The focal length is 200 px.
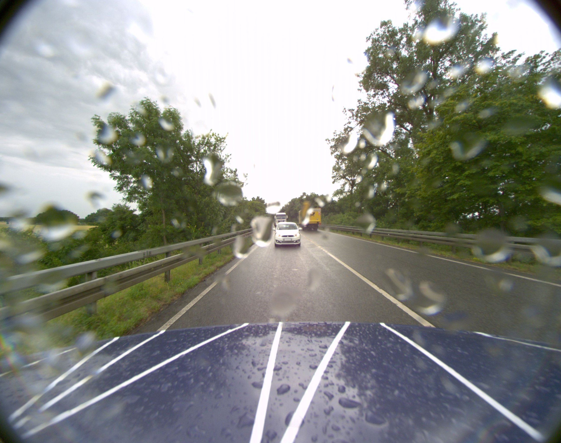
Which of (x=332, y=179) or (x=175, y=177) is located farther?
(x=332, y=179)

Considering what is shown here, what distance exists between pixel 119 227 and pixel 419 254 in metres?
22.4

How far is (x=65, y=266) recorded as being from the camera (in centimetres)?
889

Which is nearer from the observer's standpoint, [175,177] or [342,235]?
[175,177]

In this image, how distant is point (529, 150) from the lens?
8.09m

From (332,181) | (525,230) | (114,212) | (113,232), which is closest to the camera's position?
(525,230)

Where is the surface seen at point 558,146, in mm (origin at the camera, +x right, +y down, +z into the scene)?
(11212, -3110, 7965)

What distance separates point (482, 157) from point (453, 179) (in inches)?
89.3

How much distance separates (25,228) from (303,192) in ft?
192

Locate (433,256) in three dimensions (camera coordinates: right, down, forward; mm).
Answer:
(6505, 1390, 8449)

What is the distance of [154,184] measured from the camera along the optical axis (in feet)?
37.6

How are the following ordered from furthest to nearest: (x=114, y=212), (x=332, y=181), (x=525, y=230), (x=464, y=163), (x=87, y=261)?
(x=332, y=181)
(x=114, y=212)
(x=87, y=261)
(x=464, y=163)
(x=525, y=230)

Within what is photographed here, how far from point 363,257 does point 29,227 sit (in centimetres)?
1664

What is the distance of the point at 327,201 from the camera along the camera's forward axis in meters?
54.4

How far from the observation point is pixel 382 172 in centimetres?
2210

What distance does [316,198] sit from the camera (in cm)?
6081

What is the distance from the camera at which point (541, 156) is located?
24.2ft

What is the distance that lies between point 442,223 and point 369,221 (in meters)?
9.32

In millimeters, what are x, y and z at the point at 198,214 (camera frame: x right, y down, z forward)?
(-5655, -595, 13334)

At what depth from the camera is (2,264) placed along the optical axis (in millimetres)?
9101

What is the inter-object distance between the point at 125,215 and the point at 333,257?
19.3 meters

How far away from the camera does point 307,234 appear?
22.7 metres

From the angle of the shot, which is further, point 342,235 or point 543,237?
point 342,235
